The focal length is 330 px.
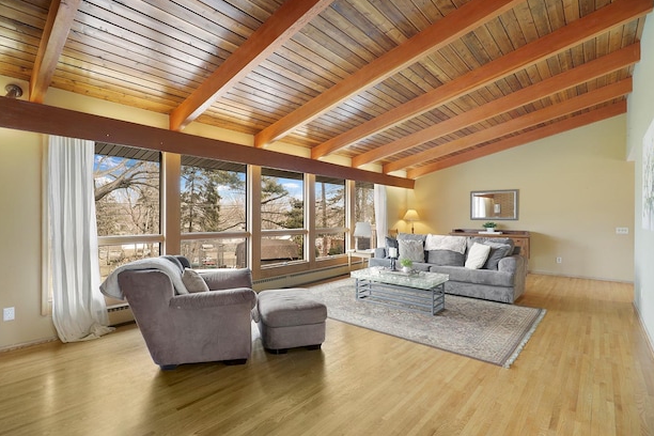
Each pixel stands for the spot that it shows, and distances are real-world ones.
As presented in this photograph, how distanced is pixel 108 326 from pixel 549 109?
279 inches

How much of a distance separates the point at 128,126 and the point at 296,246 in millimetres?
3293

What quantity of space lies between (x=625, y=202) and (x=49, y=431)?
27.5ft

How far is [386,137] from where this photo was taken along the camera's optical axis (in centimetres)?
617

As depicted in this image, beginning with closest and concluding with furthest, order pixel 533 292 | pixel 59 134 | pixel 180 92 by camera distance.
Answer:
1. pixel 59 134
2. pixel 180 92
3. pixel 533 292

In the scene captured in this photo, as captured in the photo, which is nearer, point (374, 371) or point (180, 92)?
point (374, 371)

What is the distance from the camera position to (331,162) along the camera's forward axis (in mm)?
6383

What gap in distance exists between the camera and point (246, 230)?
5111 mm

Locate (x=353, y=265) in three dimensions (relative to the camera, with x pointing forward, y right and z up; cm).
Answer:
(715, 56, -104)

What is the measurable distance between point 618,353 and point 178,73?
4.89 meters

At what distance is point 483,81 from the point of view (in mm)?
3915

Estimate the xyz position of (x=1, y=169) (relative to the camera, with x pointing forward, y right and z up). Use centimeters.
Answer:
(295, -296, 44)

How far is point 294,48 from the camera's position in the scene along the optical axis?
3202 mm

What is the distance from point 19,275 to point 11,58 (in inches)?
76.0

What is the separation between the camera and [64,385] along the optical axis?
93.6 inches

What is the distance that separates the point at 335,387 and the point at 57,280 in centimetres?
290

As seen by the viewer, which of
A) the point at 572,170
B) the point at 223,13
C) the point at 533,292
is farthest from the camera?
the point at 572,170

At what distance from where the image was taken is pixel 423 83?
4.23m

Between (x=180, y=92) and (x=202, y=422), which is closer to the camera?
(x=202, y=422)

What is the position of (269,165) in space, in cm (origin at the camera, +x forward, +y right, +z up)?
(507, -89, 81)

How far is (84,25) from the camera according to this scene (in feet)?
8.19

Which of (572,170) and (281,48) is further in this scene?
(572,170)

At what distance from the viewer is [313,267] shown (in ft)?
20.2
